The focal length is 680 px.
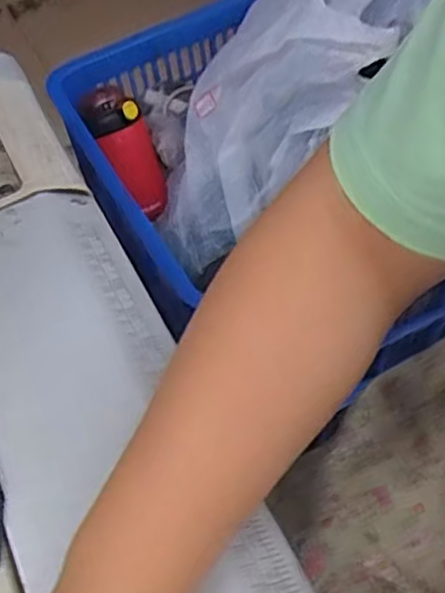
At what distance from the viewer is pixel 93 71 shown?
0.80m

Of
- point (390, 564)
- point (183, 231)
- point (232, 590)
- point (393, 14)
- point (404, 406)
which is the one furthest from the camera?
point (393, 14)

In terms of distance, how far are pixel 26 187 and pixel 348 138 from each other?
252 millimetres

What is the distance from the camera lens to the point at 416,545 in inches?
17.78

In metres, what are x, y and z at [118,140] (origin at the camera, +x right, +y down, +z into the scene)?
(-0.121, -0.180, 0.797)

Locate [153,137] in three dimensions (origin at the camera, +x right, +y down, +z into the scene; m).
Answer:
(-0.082, -0.188, 0.819)

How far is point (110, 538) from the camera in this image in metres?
0.26

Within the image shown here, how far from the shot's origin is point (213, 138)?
740mm

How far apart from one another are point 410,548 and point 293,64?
497 mm

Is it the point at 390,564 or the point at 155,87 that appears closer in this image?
the point at 390,564

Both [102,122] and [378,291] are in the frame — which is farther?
[102,122]

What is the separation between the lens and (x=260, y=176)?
28.77 inches

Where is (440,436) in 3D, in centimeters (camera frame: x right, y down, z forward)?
(15.1, 9.7, 47.4)

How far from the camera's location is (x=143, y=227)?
2.134 feet

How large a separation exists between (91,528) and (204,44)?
72.0 centimetres

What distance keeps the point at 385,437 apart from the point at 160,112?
0.52m

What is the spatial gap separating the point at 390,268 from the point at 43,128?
311mm

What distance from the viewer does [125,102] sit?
780 mm

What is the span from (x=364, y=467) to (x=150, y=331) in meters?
0.19

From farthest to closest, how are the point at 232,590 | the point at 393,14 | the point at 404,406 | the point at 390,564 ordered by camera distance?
the point at 393,14 → the point at 404,406 → the point at 390,564 → the point at 232,590

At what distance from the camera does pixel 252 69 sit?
736 mm

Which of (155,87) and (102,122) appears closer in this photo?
(102,122)

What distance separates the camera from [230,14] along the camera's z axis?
2.742 ft
